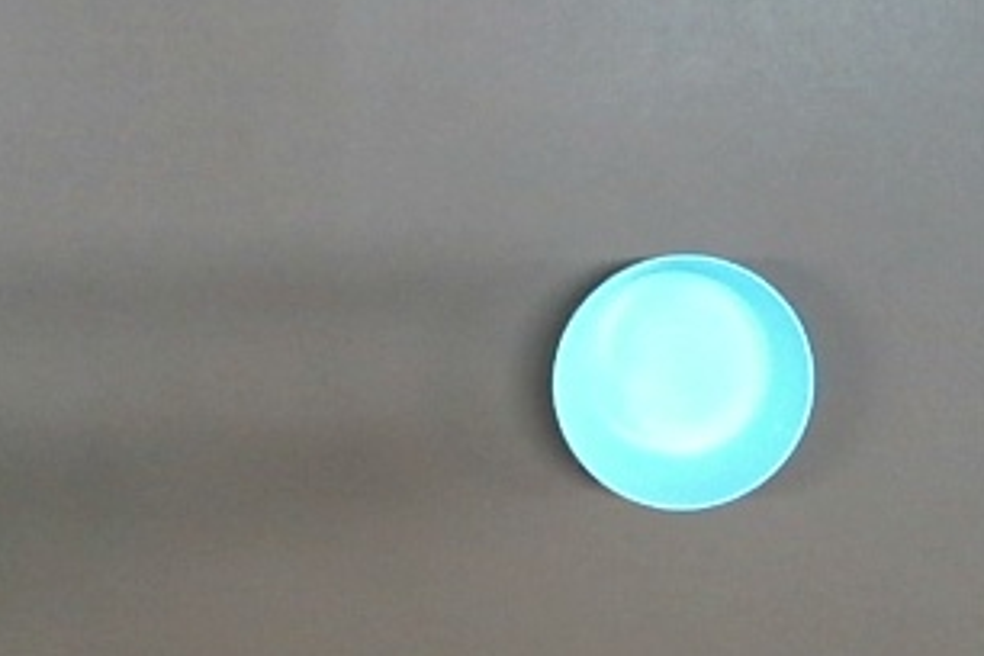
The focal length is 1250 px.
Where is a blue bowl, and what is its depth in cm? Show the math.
Position in the image: (680, 381)
Endpoints: (551, 382), (815, 382)
Size in the image = 815 - 551 = 264 px
Physical size ≈ 12.4 cm
Distance = focal length · physical size / size in the image = 1250 · 12.4 / 264 = 58.7 cm
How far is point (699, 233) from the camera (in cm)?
61.3
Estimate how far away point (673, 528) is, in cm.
63.3
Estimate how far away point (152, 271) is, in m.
0.625
